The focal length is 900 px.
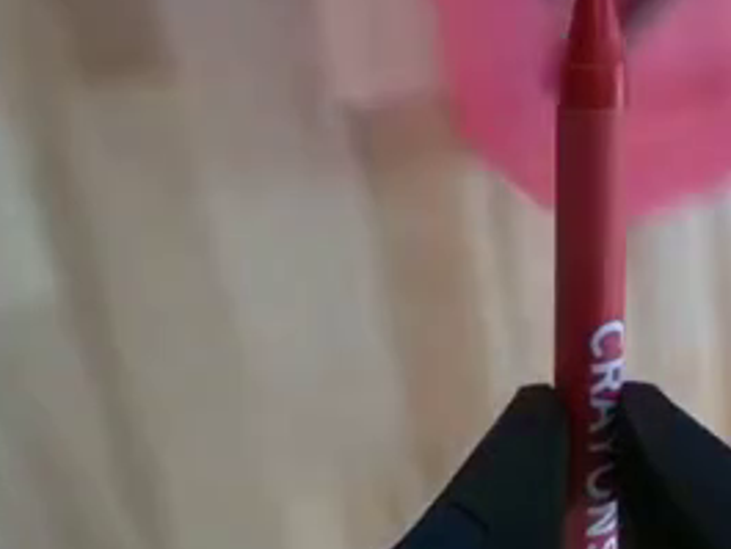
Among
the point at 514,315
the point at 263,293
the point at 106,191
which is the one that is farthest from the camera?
the point at 514,315

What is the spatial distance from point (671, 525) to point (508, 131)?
0.738 ft

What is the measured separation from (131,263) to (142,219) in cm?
1.2

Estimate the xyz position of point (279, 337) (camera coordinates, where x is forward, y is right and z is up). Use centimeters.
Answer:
(27.2, -2.4, -1.9)

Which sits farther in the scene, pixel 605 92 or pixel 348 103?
pixel 348 103

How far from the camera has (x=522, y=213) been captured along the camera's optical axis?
0.965ft

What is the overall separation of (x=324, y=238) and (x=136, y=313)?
0.056m

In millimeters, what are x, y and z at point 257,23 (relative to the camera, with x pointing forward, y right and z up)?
(249, -28, 68)

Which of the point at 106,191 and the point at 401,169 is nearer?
the point at 106,191

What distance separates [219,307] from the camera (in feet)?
0.863

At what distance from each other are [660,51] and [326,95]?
12.2 cm

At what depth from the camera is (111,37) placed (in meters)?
0.237

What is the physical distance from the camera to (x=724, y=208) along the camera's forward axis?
0.327 m

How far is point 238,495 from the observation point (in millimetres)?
278

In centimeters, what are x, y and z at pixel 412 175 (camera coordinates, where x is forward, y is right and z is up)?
(27.6, 1.5, 3.0)

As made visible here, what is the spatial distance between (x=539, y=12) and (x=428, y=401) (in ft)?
0.429

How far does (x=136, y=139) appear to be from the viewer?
0.803 ft

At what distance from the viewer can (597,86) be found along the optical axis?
0.088m

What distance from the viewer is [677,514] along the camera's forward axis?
0.230ft

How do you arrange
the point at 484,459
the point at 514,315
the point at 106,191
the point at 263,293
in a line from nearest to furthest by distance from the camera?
the point at 484,459
the point at 106,191
the point at 263,293
the point at 514,315

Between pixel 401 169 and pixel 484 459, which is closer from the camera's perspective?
pixel 484 459

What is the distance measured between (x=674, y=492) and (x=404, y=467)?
0.230 m

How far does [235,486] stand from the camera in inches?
10.92
